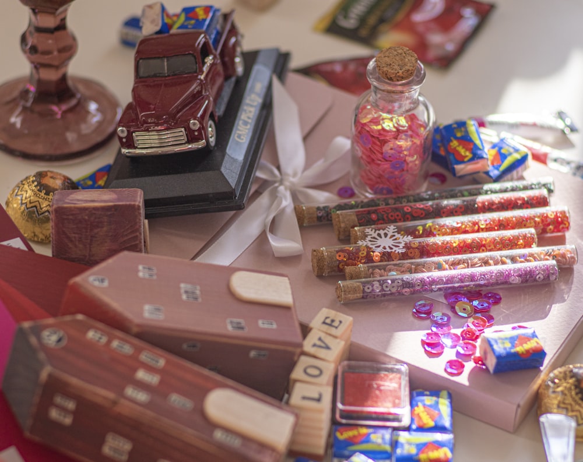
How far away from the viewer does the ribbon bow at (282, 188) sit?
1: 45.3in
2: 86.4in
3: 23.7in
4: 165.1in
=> 3: 23.7in
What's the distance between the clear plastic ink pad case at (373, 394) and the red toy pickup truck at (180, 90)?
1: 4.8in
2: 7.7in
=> 2: 7.7in
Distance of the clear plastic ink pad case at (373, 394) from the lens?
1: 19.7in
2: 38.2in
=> 1: 19.7in
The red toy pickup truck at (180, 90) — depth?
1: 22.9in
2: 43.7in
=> 1: 22.9in
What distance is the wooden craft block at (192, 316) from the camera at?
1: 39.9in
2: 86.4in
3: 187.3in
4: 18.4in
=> 4: 18.4in
